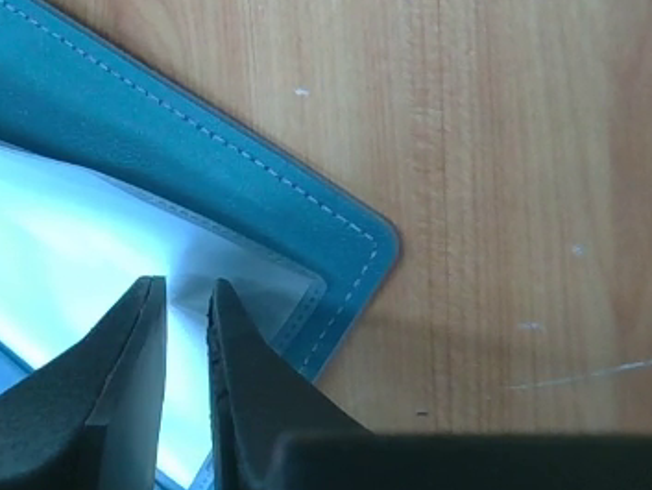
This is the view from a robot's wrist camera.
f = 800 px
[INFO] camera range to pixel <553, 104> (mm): 126
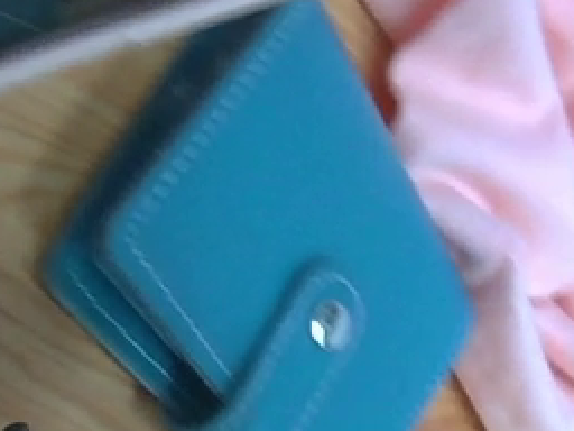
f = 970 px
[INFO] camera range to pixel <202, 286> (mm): 168
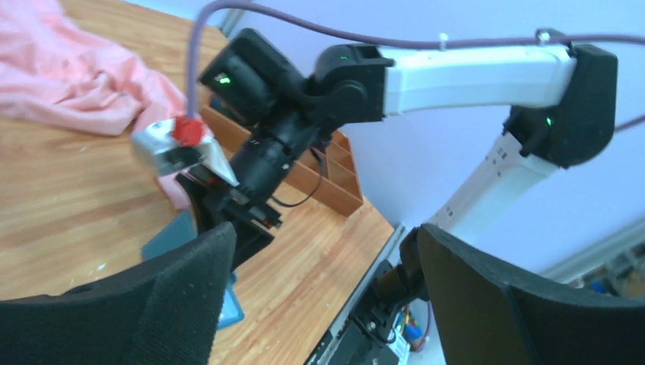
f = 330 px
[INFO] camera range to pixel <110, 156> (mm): 390
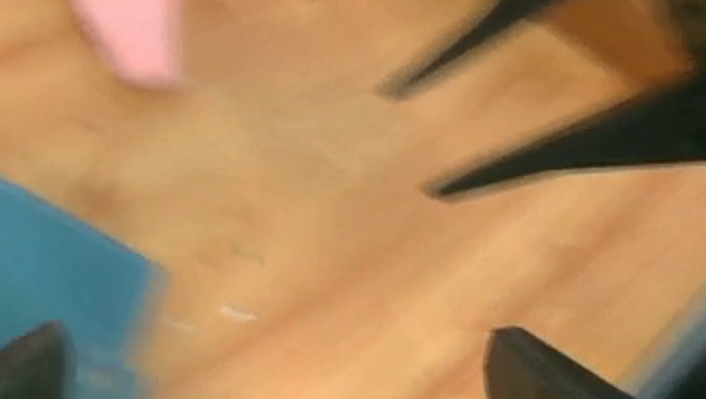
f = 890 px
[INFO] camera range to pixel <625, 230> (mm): 498
